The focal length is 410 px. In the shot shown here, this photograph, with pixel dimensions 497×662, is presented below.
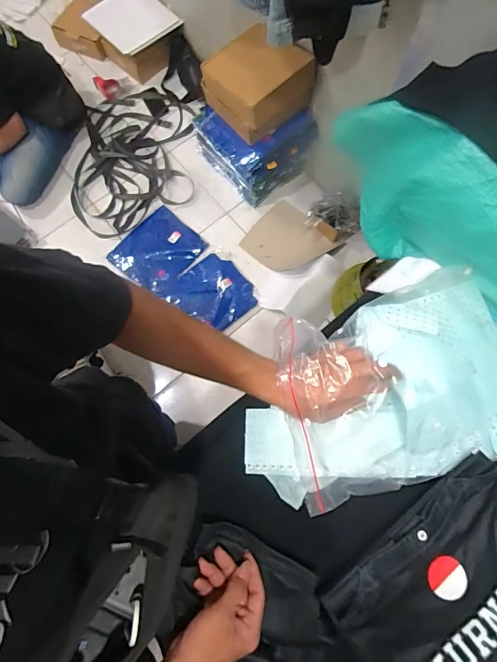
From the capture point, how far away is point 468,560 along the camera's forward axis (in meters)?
0.569

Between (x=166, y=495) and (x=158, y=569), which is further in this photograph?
(x=166, y=495)

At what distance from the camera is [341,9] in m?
0.684

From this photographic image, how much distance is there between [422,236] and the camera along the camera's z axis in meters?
0.668

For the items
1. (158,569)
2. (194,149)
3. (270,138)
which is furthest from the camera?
(194,149)

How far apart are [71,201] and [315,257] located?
3.209 feet

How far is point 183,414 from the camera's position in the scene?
142.4 cm

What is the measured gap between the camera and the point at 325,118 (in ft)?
4.305

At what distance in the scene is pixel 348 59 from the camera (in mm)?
1084

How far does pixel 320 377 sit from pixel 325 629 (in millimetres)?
304

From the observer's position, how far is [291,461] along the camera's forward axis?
0.606m

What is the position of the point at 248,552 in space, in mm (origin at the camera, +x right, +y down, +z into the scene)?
(-1, 287, 585)

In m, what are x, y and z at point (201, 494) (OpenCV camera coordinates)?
(-0.068, 0.227, 0.616)

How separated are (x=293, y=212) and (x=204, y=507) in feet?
3.913

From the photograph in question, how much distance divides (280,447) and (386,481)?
0.147 metres

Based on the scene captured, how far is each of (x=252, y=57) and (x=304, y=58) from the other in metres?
0.149

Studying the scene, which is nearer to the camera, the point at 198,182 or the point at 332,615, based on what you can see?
the point at 332,615

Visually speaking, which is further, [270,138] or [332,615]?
[270,138]

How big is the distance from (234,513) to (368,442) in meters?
0.209

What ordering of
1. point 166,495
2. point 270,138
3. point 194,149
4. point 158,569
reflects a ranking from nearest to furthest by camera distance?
point 158,569 < point 166,495 < point 270,138 < point 194,149

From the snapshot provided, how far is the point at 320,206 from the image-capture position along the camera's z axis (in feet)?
4.777

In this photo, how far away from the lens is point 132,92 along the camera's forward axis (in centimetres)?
163.0

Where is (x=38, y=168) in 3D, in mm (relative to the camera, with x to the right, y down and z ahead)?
(-806, -630, 1489)
